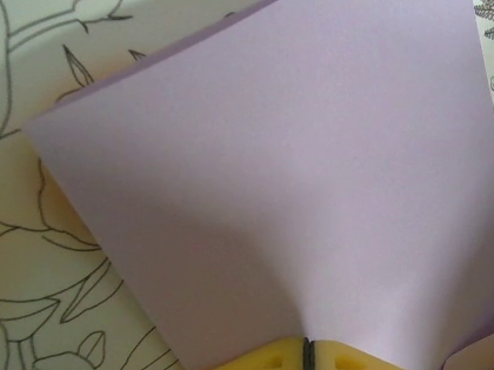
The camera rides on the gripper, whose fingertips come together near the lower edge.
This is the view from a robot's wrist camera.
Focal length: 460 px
Query: Along the gripper's forward direction, how far do the fingertips have left to the lilac paper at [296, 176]?
Result: About 0.9 cm along the axis.
Query: How much should the claw move across and up or down to aim at the lilac paper?
Result: That's 0.2 cm left and 3.8 cm up.
